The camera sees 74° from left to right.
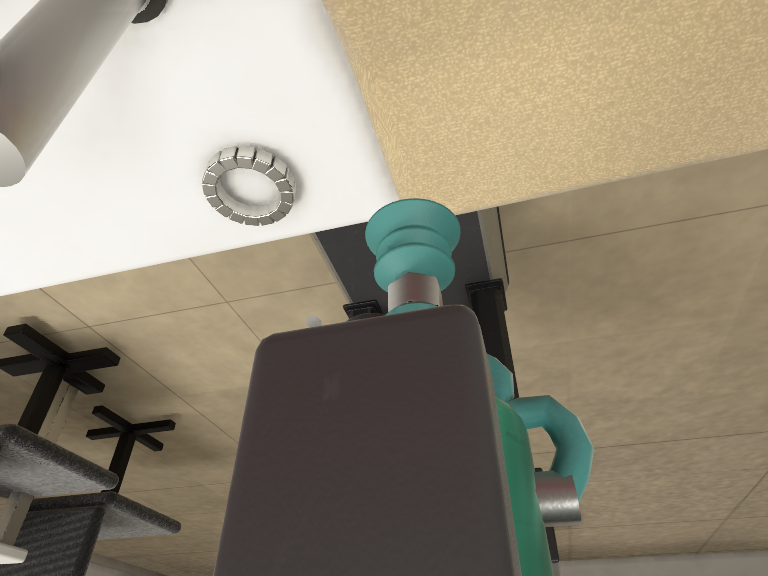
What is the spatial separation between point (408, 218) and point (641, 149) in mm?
317

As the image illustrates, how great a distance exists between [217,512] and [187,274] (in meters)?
2.926

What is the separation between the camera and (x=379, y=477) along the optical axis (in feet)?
0.180

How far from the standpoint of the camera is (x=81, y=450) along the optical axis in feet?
9.820

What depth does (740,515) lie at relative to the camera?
396.9 cm

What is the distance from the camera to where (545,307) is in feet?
6.177

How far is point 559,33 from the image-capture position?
308 mm

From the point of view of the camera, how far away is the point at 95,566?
202.49 inches

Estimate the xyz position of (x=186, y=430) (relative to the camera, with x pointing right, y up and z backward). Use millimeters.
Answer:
(-1066, -769, -2762)

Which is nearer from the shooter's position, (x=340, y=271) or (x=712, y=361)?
(x=340, y=271)

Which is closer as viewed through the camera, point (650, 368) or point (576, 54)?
point (576, 54)

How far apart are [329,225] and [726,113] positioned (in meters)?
0.320

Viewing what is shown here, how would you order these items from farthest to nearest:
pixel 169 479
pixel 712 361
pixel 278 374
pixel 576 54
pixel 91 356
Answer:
1. pixel 169 479
2. pixel 712 361
3. pixel 91 356
4. pixel 576 54
5. pixel 278 374

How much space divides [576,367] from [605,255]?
727mm

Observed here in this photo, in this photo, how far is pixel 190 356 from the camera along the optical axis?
7.102 ft

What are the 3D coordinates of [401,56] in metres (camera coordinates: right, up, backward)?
(0.011, 0.144, -0.318)

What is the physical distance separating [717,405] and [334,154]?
2.752 metres

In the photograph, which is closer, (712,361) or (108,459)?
(712,361)

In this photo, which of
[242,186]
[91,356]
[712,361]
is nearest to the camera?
[242,186]

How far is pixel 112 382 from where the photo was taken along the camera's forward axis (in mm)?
2346

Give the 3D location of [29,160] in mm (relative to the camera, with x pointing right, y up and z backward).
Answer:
(-145, 52, -209)

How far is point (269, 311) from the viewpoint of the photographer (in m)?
1.911

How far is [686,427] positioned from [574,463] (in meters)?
3.127
